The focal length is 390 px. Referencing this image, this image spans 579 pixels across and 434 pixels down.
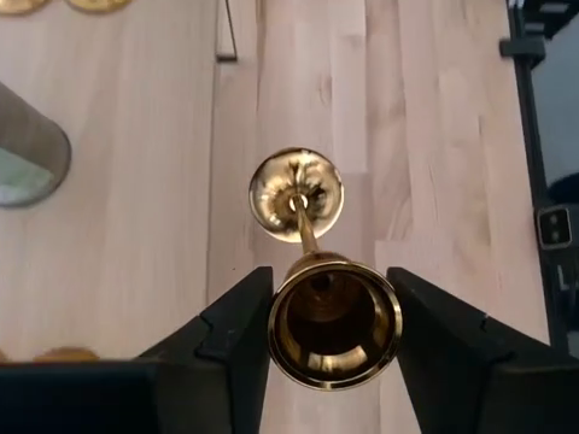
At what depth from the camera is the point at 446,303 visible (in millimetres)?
79

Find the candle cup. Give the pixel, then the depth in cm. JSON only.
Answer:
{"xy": [333, 316], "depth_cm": 10.4}

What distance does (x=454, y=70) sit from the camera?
50.7 centimetres

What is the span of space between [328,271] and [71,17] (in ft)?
1.195

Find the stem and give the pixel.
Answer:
[303,229]

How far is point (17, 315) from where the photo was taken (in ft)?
0.917

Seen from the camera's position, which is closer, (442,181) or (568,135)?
(442,181)

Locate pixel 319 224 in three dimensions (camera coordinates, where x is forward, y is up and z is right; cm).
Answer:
(27.6, -0.6, 2.1)

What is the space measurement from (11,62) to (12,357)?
235 millimetres

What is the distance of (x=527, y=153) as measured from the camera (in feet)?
1.580

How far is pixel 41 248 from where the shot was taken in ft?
0.953

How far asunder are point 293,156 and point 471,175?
300 millimetres

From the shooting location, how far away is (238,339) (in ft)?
0.219

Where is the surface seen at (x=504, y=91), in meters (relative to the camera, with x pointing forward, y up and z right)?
(0.502, 0.164, 0.281)

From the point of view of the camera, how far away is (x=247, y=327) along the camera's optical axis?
0.237 ft

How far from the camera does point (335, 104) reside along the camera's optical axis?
1.599ft

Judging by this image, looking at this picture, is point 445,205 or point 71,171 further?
point 445,205

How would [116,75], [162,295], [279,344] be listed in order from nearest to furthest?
[279,344] < [162,295] < [116,75]

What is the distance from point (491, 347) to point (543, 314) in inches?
18.33
